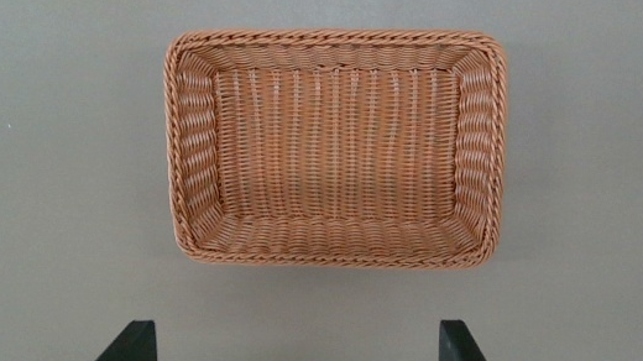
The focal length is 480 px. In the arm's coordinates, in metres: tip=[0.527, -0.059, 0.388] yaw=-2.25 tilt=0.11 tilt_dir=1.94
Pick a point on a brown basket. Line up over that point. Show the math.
Brown basket: at (343, 147)
Where the gripper would land: (339, 141)
Gap right in the picture ≈ 0.005 m
Gap up in the picture ≈ -0.008 m
Picture right, in the arm's axes = (cos(yaw), sin(yaw)) = (cos(-2.25), sin(-2.25)) = (-0.628, -0.778)
Picture up, in the arm's axes = (-sin(yaw), cos(yaw)) = (0.778, -0.628)
Move = gap right × picture right + gap up × picture up = 0.005 × (-0.628, -0.778) + (-0.008) × (0.778, -0.628) = (-0.009, 0.001) m
New position = tip + move = (0.527, -0.059) + (-0.009, 0.001) = (0.518, -0.058) m
Length of the move = √((-0.009)² + 0.001²) = 0.009 m
Already lined up (within 0.02 m)? 0.009 < 0.02, so yes
